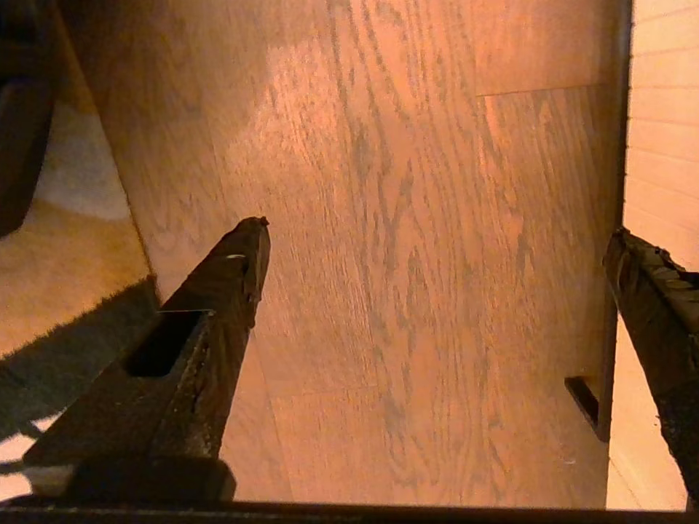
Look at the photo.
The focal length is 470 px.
Give me the range from the camera to the spot at pixel (561, 195). In inches, please.
18.3 in.
Could you figure out which of the spot at pixel (601, 483) and the spot at pixel (120, 93) is farther away?
The spot at pixel (601, 483).
Estimate the camera's range to the spot at pixel (155, 140). In inches, please.
18.4 in.
